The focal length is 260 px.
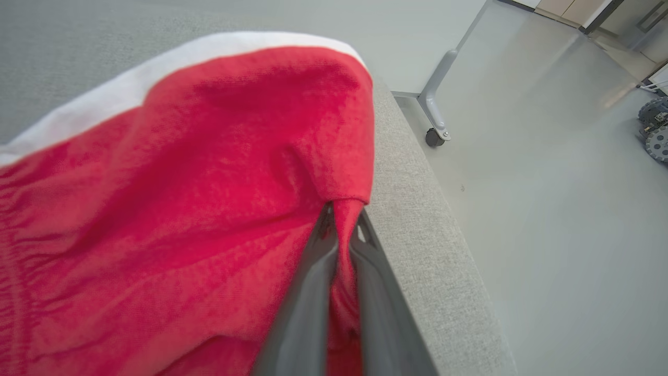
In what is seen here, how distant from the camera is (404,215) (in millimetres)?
212

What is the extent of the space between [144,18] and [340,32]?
19.16 inches

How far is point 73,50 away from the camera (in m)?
0.184

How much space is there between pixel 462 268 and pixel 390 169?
101mm

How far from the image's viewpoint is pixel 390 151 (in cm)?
25.5

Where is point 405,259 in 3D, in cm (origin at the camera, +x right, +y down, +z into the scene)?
(5.2, 5.3, 18.8)

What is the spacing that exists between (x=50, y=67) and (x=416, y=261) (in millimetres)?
297

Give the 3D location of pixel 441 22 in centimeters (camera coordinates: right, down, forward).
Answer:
(28.2, -43.4, 66.7)

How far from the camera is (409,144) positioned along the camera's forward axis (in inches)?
10.73

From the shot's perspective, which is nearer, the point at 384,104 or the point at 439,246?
the point at 439,246

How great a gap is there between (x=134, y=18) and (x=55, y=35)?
67mm

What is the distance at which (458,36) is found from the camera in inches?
27.84

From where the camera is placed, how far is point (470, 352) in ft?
0.554

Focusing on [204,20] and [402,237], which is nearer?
[402,237]

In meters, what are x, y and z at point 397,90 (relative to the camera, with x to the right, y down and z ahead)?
(0.205, -0.309, 0.822)

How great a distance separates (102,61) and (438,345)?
313 millimetres

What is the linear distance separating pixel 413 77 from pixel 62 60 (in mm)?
802

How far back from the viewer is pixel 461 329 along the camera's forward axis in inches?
6.94

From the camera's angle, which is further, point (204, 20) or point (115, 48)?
point (204, 20)

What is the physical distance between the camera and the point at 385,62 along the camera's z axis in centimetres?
73.1

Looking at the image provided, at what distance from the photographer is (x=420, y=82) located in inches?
32.30
